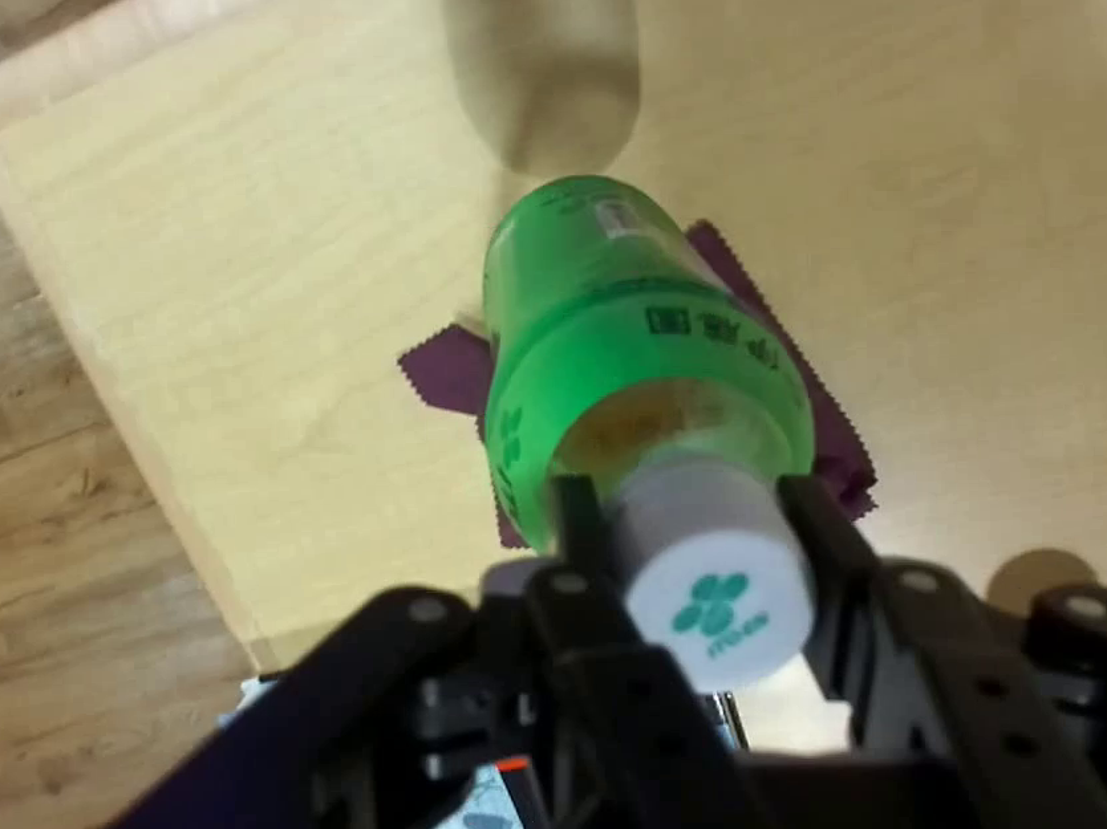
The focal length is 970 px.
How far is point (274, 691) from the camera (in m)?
0.104
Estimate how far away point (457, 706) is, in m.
0.117
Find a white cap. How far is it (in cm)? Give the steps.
Position in the image: (714, 565)
Opposite edges: (655, 462), (763, 676)
Size in the image = √((763 - 655)² + (676 - 462)²) = 240 px
Real size ≈ 3.7 cm
Distance = focal length · real size / size in the image = 970 · 3.7 / 240 = 15.0 cm
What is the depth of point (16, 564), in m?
1.580
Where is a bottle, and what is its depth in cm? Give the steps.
Position in the image: (649, 393)
Opposite edges: (530, 541), (767, 329)
Size in the image = √((767 - 530)² + (541 - 329)²) = 318 px
Real size ≈ 6.1 cm
Distance = focal length · real size / size in the image = 970 · 6.1 / 318 = 18.6 cm
